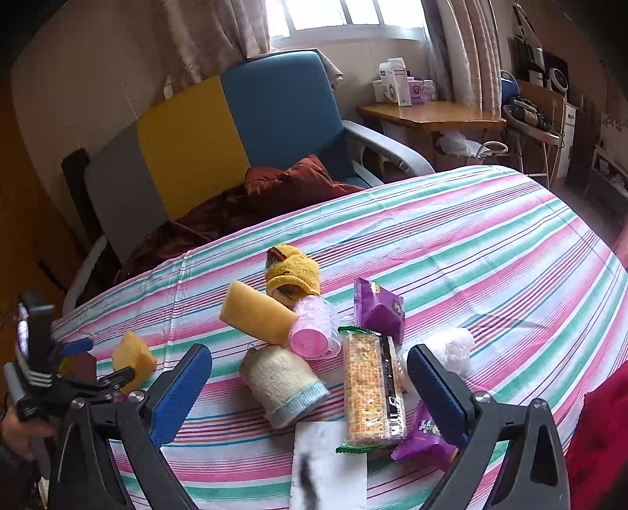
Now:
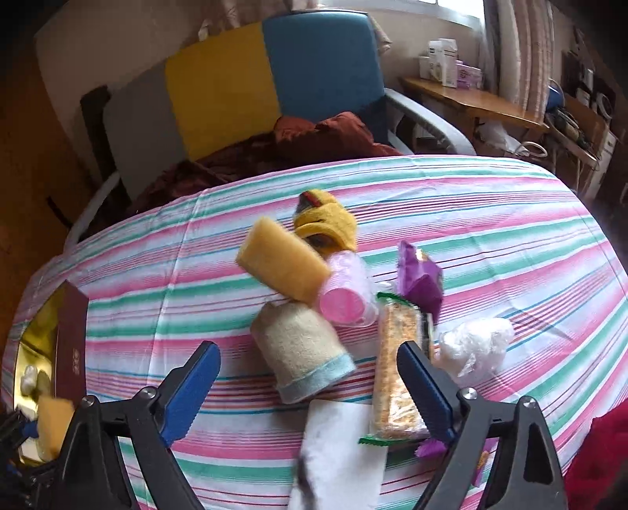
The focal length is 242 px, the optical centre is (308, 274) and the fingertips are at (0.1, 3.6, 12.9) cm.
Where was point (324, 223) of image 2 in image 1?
[289, 274]
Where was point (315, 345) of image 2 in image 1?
[290, 377]
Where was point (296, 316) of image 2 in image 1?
[273, 356]
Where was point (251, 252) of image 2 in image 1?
[229, 310]
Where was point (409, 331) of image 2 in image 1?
[369, 355]
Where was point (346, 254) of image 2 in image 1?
[310, 298]
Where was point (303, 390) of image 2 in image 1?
[286, 415]
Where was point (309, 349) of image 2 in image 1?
[285, 381]
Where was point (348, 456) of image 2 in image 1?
[334, 467]
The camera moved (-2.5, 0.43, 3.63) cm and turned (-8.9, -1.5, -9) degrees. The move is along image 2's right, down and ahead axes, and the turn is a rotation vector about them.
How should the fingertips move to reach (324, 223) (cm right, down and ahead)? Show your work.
In image 1: (289, 274)
Lens distortion: small
Without the rotation = (289, 274) rotated by (8.9, 1.5, 9) degrees = (298, 234)
Shift in x = 298 - 324 = -26 px
Pixels from centre = 298 - 308 = -10 px
Depth = (focal length × move right - pixels from centre × move ahead) / shift = (242 × (-2.5) - (-10) × 3.63) / (-26) = (-605 - (-36.3)) / (-26) = -568.7 / (-26) = 21.9 cm
Right of the camera = (x - centre x) × depth / focal length = (324 - 308) × 21.9 / 242 = 1.4 cm
Down from the camera = (y - centre y) × depth / focal length = (223 - 274) × 21.9 / 242 = -4.6 cm
Offset = (right, down, depth) - fingertips = (1.4, -4.6, 21.9) - (0.1, 3.6, 12.9) = (1.3, -8.2, 9.0) cm
Between the fingers? no
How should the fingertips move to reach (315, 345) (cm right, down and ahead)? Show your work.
In image 1: (290, 377)
Lens distortion: too large to triangulate
Depth by eye ≈ 15.4 cm
Right of the camera = (x - centre x) × depth / focal length = (315 - 308) × 15.4 / 242 = 0.4 cm
Down from the camera = (y - centre y) × depth / focal length = (345 - 274) × 15.4 / 242 = 4.5 cm
Offset = (right, down, depth) - fingertips = (0.4, 4.5, 15.4) - (0.1, 3.6, 12.9) = (0.3, 0.9, 2.5) cm
Between the fingers? no
